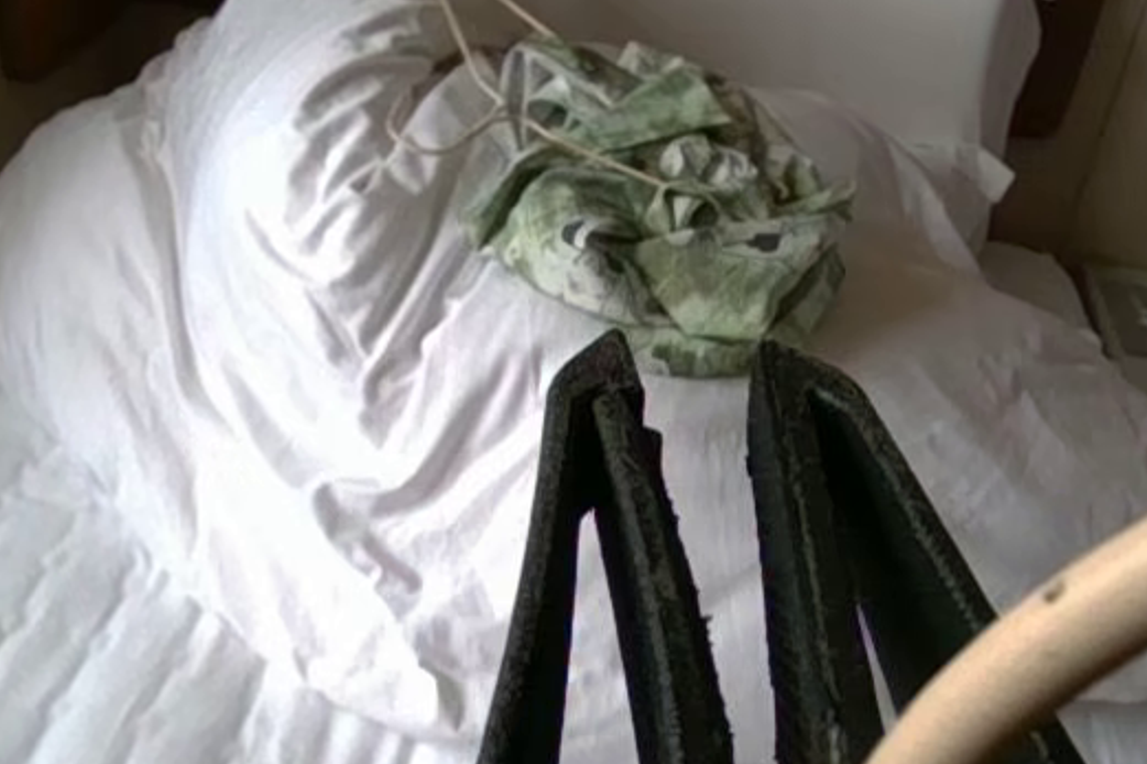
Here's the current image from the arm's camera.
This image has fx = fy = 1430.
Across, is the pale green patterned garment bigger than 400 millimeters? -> nope
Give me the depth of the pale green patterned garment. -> about 944 millimeters
